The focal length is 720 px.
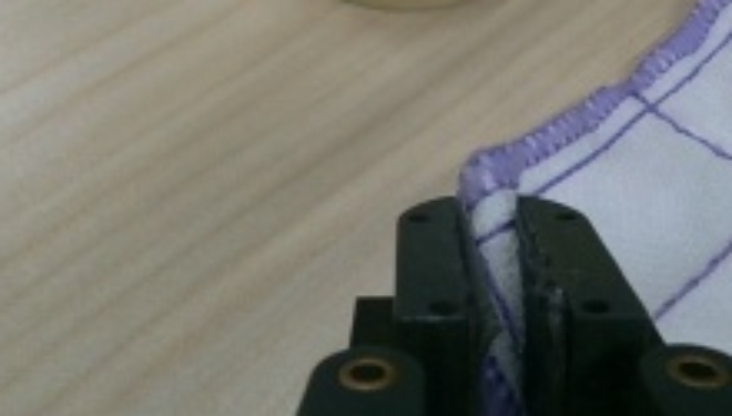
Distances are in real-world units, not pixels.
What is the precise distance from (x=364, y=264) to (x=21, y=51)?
0.311ft

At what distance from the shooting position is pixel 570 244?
9.0cm

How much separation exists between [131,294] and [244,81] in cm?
5.4

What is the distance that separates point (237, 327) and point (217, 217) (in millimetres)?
24

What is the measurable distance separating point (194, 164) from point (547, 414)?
0.312ft

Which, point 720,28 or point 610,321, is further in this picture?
point 720,28

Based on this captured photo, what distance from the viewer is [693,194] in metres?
0.134

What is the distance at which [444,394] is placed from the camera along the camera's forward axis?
7.7 cm

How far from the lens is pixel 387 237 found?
141mm

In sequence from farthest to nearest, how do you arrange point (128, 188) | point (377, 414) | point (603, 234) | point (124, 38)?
point (124, 38) > point (128, 188) > point (603, 234) > point (377, 414)

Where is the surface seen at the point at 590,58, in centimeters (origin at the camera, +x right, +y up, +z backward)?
(5.2, 3.5, -16.4)

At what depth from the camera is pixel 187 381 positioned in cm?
12.7

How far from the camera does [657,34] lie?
16.8 cm

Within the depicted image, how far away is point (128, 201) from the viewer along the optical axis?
0.147m

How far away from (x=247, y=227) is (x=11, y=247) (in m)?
0.044

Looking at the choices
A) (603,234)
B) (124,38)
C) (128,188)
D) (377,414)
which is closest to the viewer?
(377,414)

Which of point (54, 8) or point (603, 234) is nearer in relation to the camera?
point (603, 234)

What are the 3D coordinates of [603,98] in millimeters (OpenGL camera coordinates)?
(53, 24, -156)

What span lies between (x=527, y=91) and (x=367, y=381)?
0.339 feet

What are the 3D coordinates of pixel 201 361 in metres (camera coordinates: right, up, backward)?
(-0.028, -0.027, -0.129)

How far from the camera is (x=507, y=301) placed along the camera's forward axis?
0.097m

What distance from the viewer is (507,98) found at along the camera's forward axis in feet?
0.519
